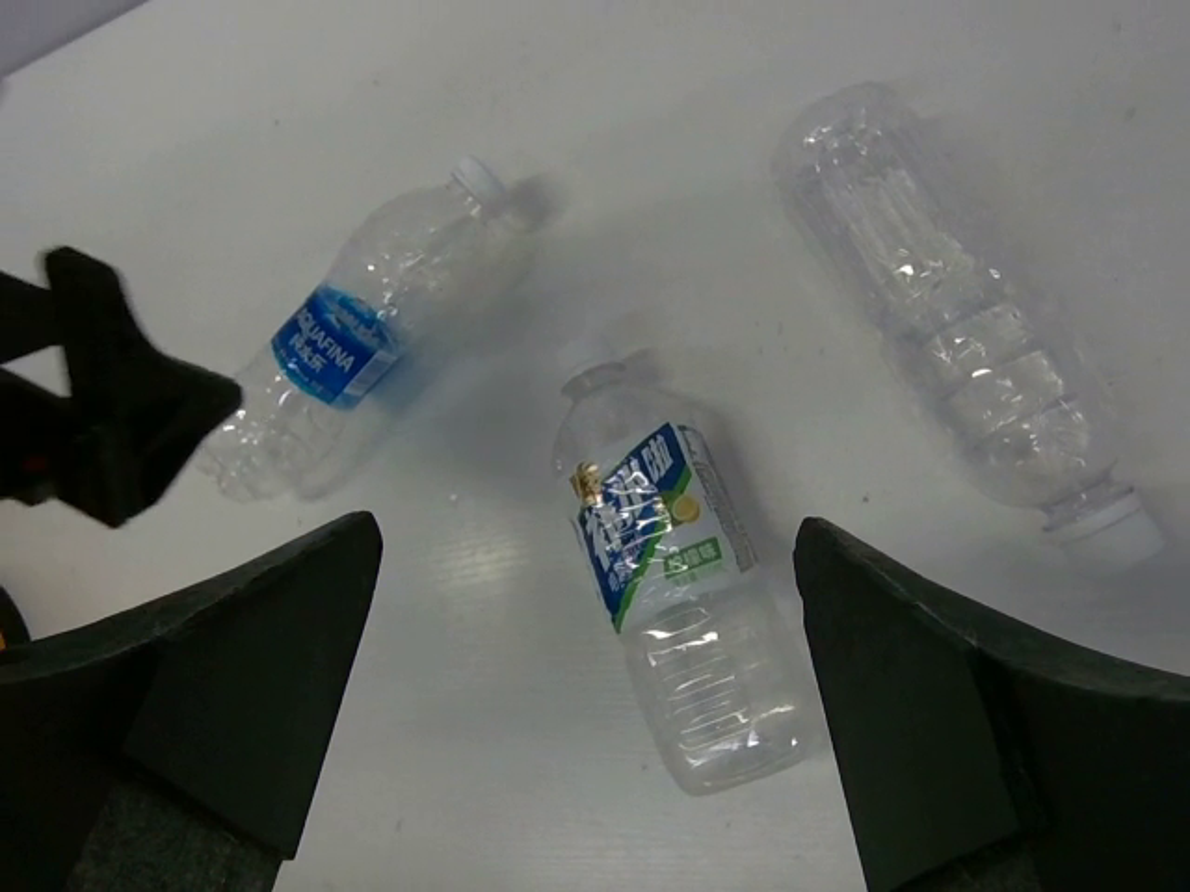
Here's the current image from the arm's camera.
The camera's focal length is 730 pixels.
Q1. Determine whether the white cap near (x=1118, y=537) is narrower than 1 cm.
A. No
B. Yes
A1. A

